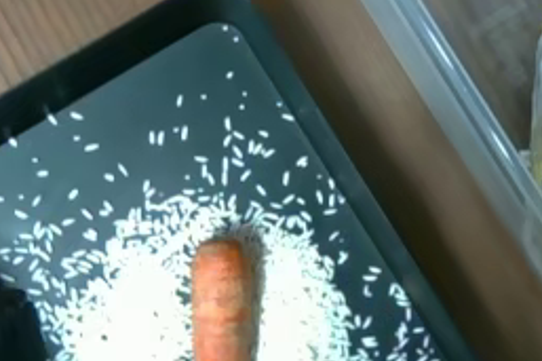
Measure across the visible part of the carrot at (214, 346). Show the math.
True size ≈ 2.9 cm
Endpoints: (192, 346), (256, 346)
Apparent size = 256 − 192 = 64 px
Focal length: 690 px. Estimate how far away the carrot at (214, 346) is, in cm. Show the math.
Distance = focal length × true size / apparent size = 690 × 2.9 / 64 = 31.3 cm
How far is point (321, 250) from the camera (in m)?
0.340
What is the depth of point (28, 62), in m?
0.338
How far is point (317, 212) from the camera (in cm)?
34.3
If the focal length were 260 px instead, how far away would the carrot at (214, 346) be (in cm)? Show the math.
Distance = focal length × true size / apparent size = 260 × 2.9 / 64 = 11.8 cm
